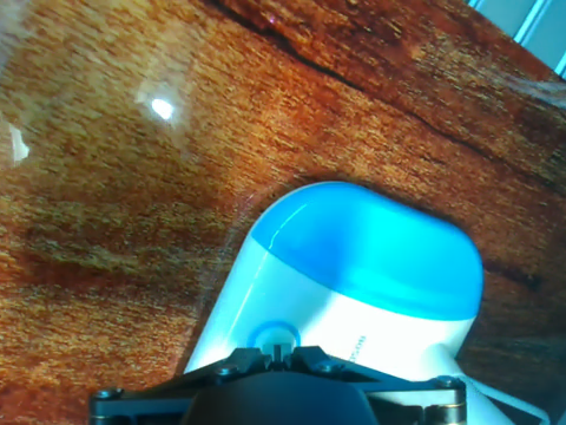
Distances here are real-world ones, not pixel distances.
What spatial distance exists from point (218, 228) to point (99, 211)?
0.187ft

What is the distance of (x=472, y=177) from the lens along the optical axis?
31.3 cm

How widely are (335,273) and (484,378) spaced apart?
0.188 m

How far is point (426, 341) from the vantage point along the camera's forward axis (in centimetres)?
29.6

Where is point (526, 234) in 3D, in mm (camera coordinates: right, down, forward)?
(158, 14, 345)

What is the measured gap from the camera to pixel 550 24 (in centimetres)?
29.8

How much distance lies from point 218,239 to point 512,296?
0.702 ft

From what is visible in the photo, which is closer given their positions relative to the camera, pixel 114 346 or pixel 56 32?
pixel 56 32

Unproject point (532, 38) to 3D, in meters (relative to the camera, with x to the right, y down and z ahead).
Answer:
(0.139, -0.097, 0.296)

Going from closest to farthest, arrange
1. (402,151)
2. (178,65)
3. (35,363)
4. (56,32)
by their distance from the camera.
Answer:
(56,32) → (178,65) → (35,363) → (402,151)

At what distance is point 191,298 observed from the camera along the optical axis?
0.901ft

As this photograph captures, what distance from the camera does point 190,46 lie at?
231mm

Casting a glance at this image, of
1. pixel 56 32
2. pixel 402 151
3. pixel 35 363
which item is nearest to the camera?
pixel 56 32

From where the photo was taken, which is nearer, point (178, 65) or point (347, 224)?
point (178, 65)

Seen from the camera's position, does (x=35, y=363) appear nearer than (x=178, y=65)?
No

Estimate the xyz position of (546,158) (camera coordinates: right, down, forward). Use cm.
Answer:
(16.3, -3.3, 32.8)

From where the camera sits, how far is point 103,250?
249mm

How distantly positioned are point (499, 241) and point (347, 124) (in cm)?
13.9

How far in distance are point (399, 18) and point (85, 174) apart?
16.6cm

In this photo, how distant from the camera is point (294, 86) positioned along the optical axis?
0.254 meters

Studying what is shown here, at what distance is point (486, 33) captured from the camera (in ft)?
0.926

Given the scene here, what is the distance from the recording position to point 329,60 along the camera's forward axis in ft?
0.840

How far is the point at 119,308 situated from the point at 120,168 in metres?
0.071
